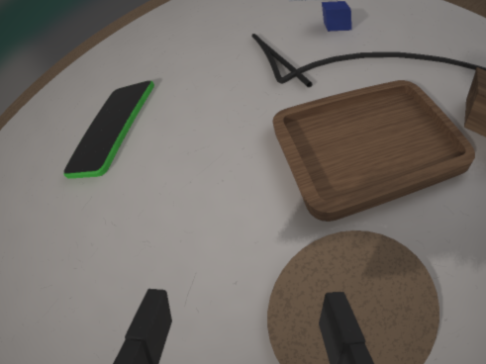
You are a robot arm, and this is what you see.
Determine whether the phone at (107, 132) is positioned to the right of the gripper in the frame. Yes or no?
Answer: No.
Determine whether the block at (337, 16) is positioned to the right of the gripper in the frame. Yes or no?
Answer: Yes.
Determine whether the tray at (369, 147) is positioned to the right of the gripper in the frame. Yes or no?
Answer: Yes.
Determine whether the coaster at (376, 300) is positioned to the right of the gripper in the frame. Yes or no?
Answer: Yes.
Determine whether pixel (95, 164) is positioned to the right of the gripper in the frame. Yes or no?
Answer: No.
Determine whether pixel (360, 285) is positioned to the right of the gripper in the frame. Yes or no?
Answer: Yes.
